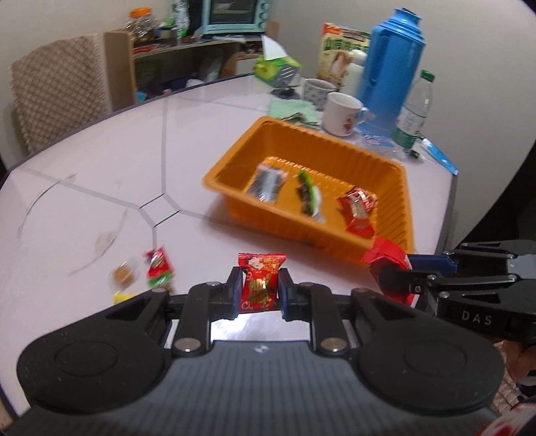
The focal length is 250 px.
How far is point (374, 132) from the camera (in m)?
0.583
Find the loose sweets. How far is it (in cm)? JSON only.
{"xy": [160, 268], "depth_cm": 26.5}
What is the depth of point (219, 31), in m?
1.046
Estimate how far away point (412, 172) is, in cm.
51.1
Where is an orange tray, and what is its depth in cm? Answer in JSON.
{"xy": [395, 205], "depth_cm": 34.4}
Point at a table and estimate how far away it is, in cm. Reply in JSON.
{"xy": [101, 174], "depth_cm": 37.4}
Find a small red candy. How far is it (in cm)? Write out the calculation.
Pixel: (260, 282)
Opposite edges: (262, 254), (262, 311)
Size in the image = 311 - 254 = 57 px
Physical size ≈ 3.7 cm
Depth = focal length × physical size / size in the image = 250 × 3.7 / 57 = 16.2 cm
